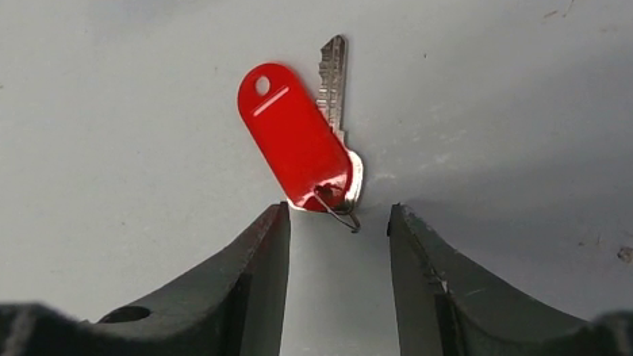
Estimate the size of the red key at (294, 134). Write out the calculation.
Actual size ≈ 4.9 cm
Edge pixels: (257, 68), (336, 207)
Size in pixels = √((336 − 257)² + (207 − 68)²) = 160 px
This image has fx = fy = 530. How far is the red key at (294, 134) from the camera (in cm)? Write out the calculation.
Depth = focal length × actual size ÷ size in pixels = 530 × 4.9 ÷ 160 = 16.2 cm
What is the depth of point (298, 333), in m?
0.164
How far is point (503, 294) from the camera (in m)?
0.085
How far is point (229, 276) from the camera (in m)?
0.094
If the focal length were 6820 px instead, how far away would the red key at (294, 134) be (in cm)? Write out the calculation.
Depth = focal length × actual size ÷ size in pixels = 6820 × 4.9 ÷ 160 = 208.9 cm
